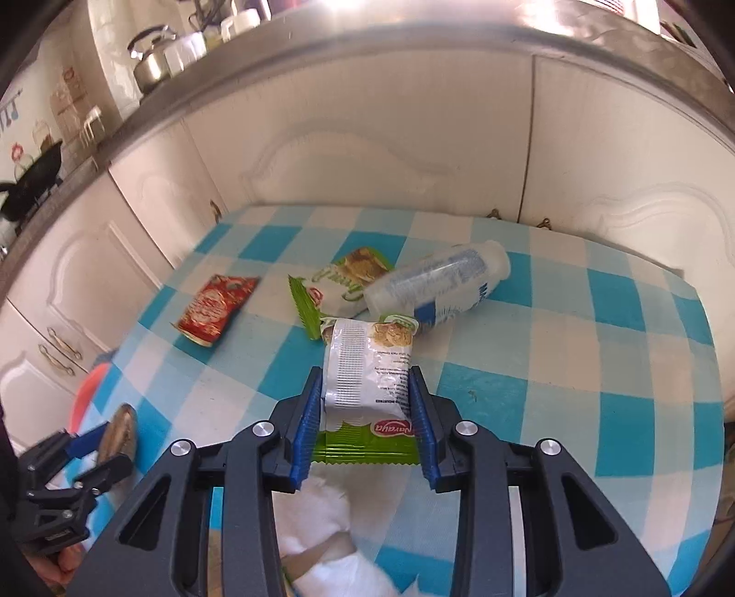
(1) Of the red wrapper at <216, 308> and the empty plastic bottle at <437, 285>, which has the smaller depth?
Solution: the empty plastic bottle
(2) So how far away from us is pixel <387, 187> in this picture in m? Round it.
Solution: It's about 0.27 metres away.
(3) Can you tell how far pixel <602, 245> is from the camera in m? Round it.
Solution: Looks like 0.20 metres.
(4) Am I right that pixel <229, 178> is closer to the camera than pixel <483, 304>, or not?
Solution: No.
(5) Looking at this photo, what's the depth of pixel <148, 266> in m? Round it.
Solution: It's 0.61 metres away.
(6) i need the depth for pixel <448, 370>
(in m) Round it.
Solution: Pixel <448, 370> sits about 0.16 metres away.
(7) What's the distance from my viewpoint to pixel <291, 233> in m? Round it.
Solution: 0.28 metres or so.
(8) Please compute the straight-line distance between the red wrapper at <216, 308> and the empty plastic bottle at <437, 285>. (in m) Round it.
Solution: Roughly 0.17 metres in a straight line.
